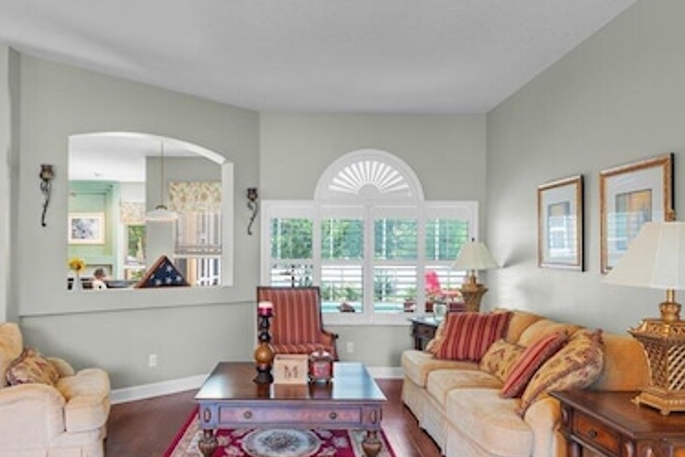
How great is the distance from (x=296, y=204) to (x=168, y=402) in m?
2.52

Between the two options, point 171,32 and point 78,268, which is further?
point 78,268

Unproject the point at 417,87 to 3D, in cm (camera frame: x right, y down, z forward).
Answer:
(68, -131, 570)

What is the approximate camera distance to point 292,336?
5.88m

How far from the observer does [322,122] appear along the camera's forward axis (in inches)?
264

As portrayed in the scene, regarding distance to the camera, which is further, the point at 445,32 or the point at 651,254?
the point at 445,32

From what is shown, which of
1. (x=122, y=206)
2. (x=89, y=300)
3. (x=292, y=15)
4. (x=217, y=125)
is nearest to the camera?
(x=292, y=15)

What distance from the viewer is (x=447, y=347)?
5.09m

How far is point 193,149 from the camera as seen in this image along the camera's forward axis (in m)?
6.19

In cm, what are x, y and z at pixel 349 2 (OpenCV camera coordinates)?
(3, -140, 378)

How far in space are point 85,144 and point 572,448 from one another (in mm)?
7247

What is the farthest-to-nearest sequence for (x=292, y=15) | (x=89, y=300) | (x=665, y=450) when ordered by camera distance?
(x=89, y=300) → (x=292, y=15) → (x=665, y=450)

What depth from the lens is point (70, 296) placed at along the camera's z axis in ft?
16.2

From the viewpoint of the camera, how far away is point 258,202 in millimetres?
6514

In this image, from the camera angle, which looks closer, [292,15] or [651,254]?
[651,254]

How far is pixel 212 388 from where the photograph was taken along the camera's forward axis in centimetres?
378

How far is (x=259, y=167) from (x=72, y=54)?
2.40m

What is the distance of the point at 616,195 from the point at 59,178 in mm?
4249

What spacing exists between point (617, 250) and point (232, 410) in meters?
2.66

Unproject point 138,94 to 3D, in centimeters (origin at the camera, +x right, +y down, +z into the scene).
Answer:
(-193, -126, 553)

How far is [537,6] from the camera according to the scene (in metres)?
3.94

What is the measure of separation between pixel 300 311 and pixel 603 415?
3.67m

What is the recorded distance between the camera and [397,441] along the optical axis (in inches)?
173
